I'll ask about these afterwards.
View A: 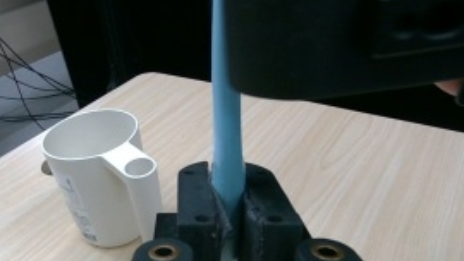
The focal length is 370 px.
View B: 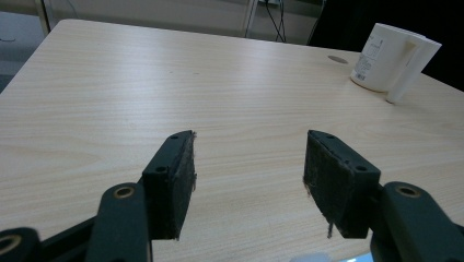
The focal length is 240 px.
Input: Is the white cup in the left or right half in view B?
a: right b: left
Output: a
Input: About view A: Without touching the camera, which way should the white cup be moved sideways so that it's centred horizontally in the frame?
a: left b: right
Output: b
